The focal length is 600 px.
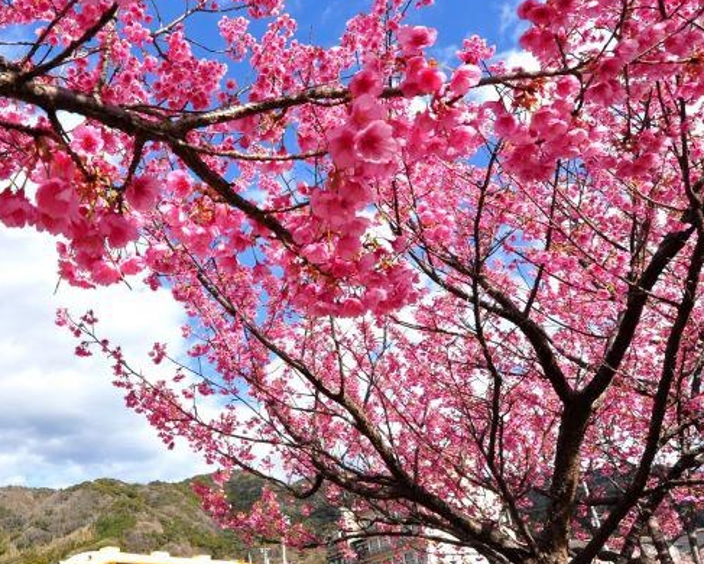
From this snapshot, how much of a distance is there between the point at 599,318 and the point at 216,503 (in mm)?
5605

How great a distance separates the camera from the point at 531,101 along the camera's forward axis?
98.3 inches

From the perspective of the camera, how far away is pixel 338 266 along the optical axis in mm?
2469

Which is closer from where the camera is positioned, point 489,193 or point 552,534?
point 552,534

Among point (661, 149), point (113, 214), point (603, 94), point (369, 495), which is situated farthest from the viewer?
point (369, 495)

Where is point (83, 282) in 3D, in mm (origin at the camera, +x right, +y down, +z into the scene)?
(-1255, 3, 2750)

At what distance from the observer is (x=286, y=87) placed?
538 cm

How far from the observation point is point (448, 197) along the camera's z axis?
6475 mm

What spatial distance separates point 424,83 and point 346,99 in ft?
0.95

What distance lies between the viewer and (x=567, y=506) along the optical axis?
14.4 ft

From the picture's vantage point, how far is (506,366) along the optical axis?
25.1 feet

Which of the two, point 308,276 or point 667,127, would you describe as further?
point 667,127

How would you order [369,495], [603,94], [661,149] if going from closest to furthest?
[603,94], [661,149], [369,495]

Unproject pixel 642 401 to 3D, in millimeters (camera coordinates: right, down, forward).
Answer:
(4200, 1726, 9037)

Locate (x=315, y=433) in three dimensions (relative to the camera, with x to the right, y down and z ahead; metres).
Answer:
(-0.32, 1.30, 5.21)

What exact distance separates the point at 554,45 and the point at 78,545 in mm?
68359

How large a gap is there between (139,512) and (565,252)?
7383 cm

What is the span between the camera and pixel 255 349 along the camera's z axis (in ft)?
24.2

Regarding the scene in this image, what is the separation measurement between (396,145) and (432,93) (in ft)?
1.07

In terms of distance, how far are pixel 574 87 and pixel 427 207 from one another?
6.89ft

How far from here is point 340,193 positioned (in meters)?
2.14

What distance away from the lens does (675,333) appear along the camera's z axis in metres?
3.33

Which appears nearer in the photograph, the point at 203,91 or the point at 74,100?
the point at 74,100
